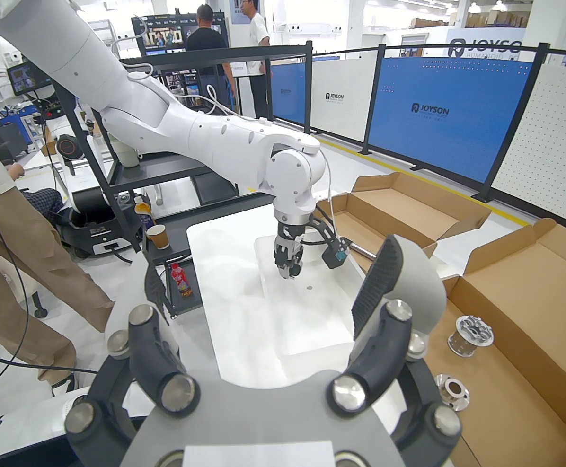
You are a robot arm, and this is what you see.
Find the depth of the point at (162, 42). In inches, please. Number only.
116.7
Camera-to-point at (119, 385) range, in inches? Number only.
2.8
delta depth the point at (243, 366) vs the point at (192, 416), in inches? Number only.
13.4
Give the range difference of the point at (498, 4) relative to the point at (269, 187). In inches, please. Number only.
90.5
